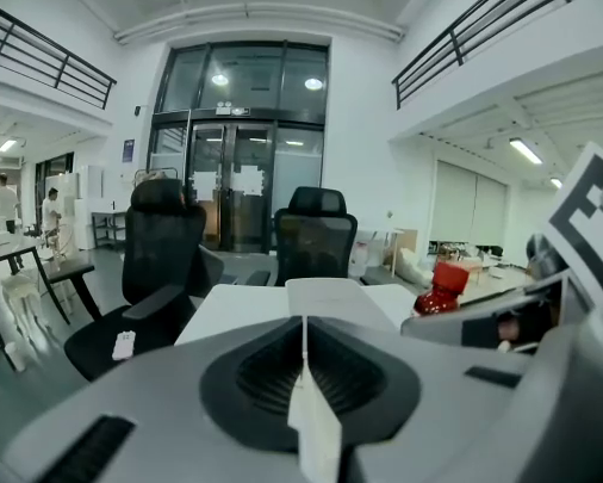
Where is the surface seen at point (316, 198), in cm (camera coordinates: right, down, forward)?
(8.9, -25.9, 106.2)

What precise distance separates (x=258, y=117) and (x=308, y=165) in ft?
4.112

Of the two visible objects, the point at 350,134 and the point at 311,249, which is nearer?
the point at 311,249

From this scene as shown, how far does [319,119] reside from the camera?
285.0cm

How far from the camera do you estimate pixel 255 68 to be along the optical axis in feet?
8.498

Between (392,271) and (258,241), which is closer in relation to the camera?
(392,271)

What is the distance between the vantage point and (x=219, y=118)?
2.658 m

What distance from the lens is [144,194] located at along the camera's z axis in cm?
72.3

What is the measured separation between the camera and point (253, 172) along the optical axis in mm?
2992

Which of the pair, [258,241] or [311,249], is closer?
[311,249]

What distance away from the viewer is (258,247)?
3.304 m

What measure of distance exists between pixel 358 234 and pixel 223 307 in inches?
103.48

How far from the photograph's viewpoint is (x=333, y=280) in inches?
19.02

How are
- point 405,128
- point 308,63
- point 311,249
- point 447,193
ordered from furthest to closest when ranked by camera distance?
1. point 447,193
2. point 308,63
3. point 405,128
4. point 311,249

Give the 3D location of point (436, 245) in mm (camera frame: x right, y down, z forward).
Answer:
(2963, 115, 3402)

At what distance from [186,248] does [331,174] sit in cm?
268.7

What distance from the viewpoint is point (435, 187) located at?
307.1cm

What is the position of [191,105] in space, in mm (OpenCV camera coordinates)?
(-2137, -2565, 2604)

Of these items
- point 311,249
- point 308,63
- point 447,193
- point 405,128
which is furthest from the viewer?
point 447,193

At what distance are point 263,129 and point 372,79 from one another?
90.74 inches

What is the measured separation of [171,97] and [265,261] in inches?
151.64

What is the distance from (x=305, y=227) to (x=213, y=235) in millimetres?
2671

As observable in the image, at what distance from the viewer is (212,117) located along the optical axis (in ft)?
8.607
